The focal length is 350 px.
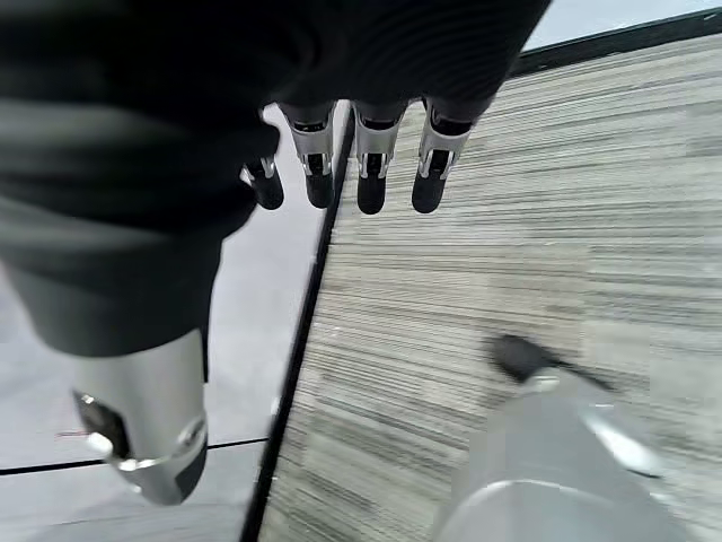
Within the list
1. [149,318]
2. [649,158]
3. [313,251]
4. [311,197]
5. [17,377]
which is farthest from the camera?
[313,251]

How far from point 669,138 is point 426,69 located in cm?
67.1

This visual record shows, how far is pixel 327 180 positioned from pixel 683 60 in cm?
71.3

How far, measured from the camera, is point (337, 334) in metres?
0.77

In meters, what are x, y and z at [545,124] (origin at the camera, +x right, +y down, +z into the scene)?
(0.359, -0.289, 0.634)

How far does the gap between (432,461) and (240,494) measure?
38.9cm

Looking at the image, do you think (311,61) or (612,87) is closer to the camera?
(311,61)

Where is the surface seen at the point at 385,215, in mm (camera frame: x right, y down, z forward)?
(93, -161, 783)

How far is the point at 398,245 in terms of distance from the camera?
29.16 inches

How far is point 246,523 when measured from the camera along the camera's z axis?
73.0 centimetres

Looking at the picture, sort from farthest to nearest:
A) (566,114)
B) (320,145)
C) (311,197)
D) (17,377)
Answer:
(566,114) → (17,377) → (311,197) → (320,145)

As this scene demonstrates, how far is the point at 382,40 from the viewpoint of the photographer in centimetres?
6.8

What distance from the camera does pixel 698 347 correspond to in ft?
1.48

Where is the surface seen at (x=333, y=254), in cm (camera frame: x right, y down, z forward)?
(-2.3, -7.9, 83.9)

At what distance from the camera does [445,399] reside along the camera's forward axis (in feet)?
1.99

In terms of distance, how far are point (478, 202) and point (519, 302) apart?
203 millimetres

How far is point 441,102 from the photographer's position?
0.09 meters

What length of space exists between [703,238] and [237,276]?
2.298 feet

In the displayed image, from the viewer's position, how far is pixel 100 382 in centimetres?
6.2

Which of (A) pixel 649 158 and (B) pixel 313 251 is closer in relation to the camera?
(A) pixel 649 158

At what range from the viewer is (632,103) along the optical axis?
1.856ft

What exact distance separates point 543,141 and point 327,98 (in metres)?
0.68
